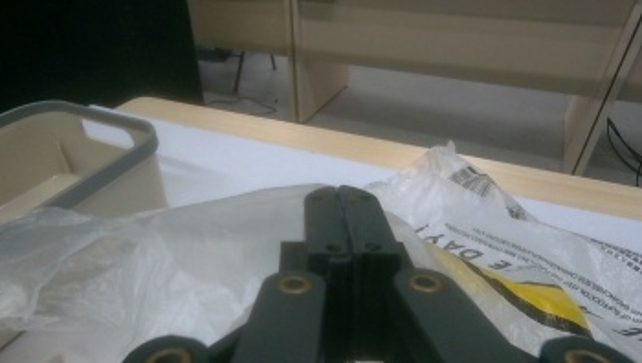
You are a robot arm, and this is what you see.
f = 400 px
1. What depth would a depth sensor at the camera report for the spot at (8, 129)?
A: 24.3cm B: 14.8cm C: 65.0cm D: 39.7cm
D
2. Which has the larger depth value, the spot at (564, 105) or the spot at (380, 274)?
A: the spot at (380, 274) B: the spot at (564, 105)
B
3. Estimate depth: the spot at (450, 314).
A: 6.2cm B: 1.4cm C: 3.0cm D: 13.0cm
A
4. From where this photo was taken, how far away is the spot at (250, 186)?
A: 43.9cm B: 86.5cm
A
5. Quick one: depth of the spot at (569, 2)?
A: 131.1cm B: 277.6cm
A
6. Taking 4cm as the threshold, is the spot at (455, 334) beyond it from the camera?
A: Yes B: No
A
